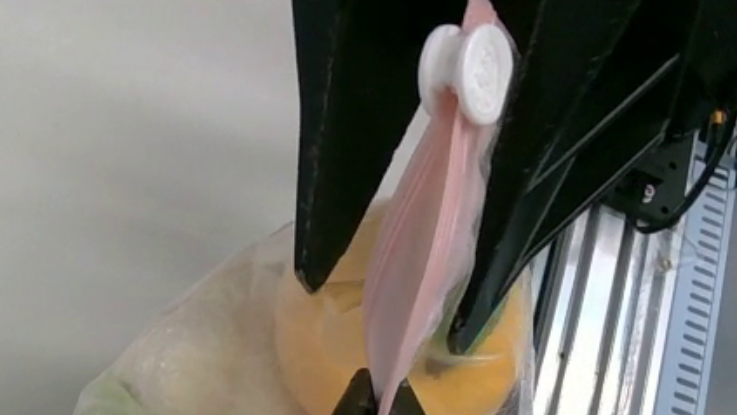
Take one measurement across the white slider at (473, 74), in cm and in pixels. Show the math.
Real size ~ 1.7 cm
Endpoints: (419, 74), (513, 74)
Size in the image = 513 - 419 = 94 px
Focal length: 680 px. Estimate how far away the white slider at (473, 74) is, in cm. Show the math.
Depth = focal length * real size / size in the image = 680 * 1.7 / 94 = 12.3 cm
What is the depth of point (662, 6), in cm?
14.3
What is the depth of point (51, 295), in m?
0.41
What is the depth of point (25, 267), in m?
0.41
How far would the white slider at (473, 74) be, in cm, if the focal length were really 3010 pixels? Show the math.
Depth = focal length * real size / size in the image = 3010 * 1.7 / 94 = 54.4 cm
